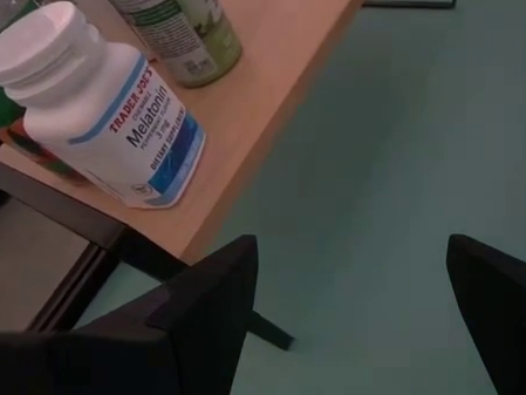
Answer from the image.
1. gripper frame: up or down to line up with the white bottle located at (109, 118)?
up
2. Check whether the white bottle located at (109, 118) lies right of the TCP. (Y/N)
N
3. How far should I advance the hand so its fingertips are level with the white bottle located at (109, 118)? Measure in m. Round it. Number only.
0.05
